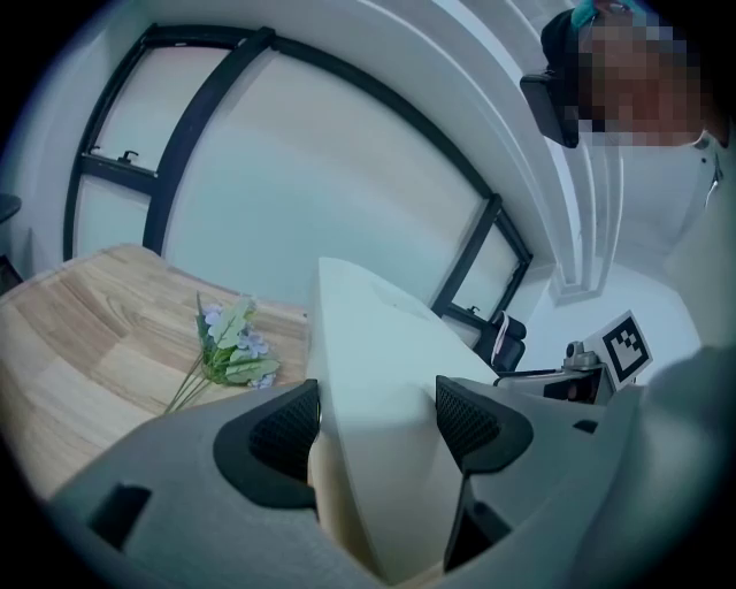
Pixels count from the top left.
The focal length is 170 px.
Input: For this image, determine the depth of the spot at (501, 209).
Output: 99.9cm
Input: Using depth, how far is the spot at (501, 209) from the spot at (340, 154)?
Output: 112.9cm
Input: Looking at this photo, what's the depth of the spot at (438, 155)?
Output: 79.9cm
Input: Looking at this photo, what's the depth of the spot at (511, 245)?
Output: 121.1cm
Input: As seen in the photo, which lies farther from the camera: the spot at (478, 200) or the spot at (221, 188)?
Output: The spot at (478, 200)
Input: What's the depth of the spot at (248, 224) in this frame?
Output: 65.1cm
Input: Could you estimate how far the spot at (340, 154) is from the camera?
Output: 66.3cm
